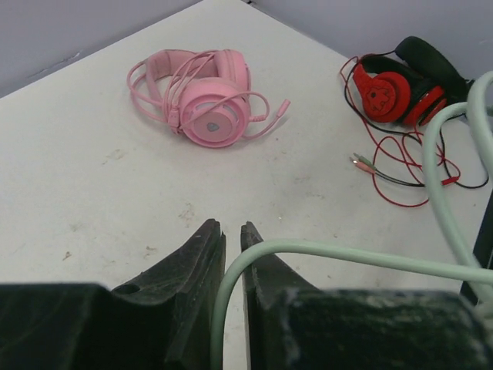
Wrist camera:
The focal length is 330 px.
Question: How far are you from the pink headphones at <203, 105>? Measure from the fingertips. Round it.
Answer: 33 cm

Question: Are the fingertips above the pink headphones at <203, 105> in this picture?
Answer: no

